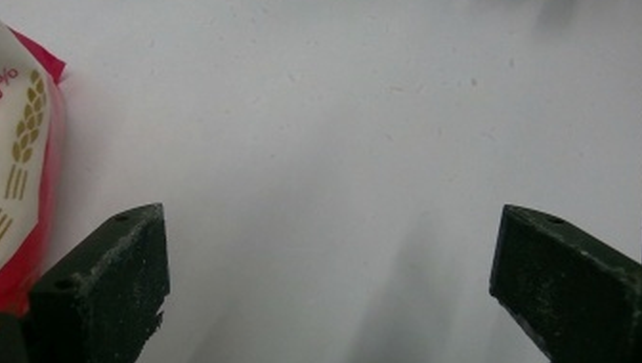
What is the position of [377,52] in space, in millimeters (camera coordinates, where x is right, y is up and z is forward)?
(26, 59, 196)

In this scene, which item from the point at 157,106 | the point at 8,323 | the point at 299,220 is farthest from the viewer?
the point at 157,106

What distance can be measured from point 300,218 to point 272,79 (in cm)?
6.9

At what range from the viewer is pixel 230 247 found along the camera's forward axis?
13.4 cm

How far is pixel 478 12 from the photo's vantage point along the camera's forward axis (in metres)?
0.222

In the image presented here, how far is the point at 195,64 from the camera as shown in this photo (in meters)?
0.181

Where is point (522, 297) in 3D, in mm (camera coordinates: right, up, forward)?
(43, -25, 90)

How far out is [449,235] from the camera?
0.473ft

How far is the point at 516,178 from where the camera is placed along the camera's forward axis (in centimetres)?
16.1

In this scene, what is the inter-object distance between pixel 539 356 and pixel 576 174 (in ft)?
0.249

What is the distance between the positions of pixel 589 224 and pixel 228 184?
0.425ft

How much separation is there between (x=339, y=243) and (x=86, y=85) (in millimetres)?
125

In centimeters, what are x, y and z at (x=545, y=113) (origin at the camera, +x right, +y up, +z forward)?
(9.5, 2.9, 18.3)

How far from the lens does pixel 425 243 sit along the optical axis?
0.141m

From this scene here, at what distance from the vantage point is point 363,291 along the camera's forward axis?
130 mm

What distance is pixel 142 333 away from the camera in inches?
3.16

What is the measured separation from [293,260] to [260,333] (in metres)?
0.025

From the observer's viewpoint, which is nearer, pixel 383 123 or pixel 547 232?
pixel 547 232

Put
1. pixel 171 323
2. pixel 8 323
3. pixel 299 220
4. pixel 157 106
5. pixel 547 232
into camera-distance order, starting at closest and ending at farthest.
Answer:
pixel 8 323, pixel 547 232, pixel 171 323, pixel 299 220, pixel 157 106

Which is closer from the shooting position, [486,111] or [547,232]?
[547,232]

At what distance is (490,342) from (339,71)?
0.123 meters

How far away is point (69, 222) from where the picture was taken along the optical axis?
13.3 cm

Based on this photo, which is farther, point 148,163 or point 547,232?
point 148,163
